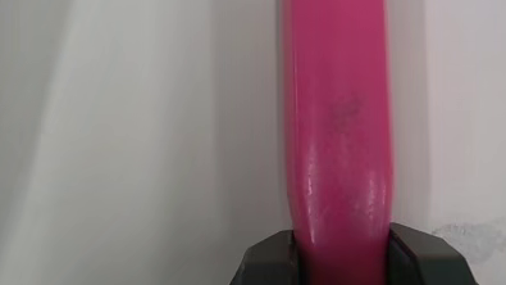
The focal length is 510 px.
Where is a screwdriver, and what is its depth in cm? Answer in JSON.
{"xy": [338, 144], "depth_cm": 9.0}
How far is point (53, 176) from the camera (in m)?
0.106
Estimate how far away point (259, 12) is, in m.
0.113
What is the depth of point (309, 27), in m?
0.093
